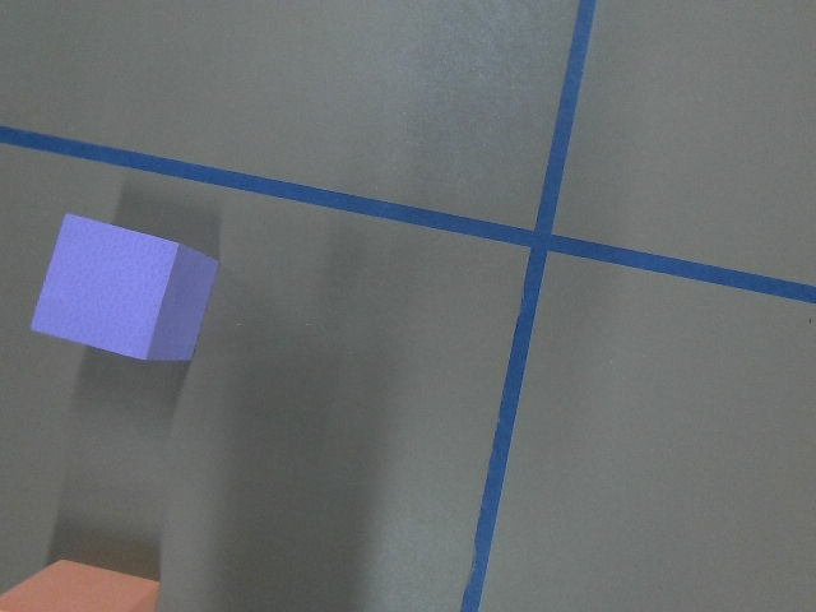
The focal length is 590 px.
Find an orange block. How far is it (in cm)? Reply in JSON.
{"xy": [75, 590], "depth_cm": 30.9}
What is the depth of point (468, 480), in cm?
34.0
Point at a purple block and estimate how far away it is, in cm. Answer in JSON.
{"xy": [121, 305], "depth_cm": 28.9}
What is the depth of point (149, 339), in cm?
28.8
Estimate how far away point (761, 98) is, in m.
0.352
